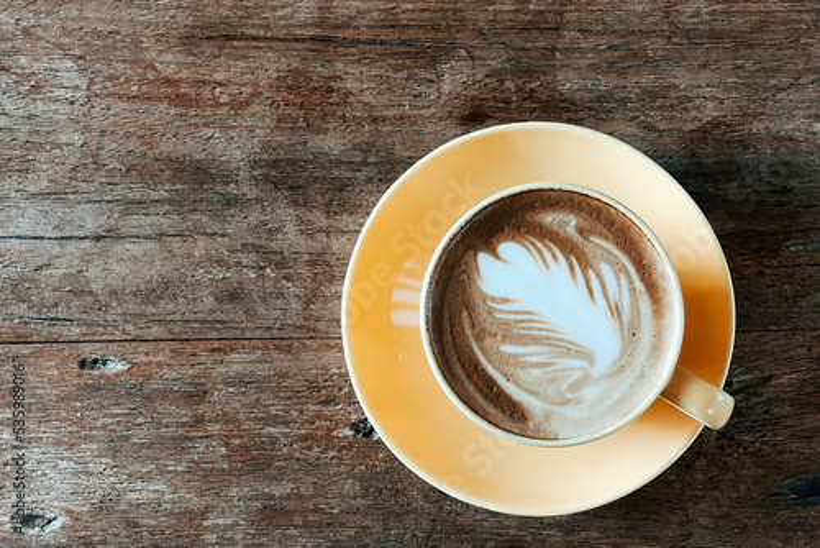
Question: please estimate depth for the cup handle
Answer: Approximately 37.5cm

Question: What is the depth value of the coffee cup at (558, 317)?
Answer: Approximately 38.8cm

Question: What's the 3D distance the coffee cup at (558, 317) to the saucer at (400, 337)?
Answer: Approximately 6.3cm

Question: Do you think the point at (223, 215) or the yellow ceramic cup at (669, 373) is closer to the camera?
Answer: The yellow ceramic cup at (669, 373)

